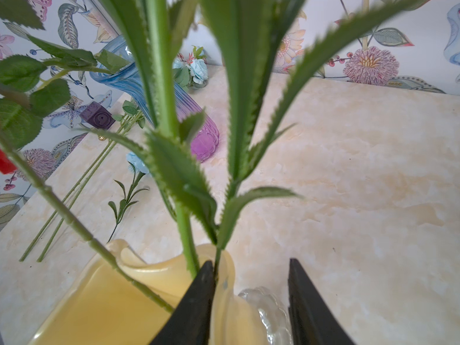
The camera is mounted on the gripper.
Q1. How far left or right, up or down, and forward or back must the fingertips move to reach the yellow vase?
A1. 3.5 inches left, then 1.6 inches down, then 0.2 inches forward

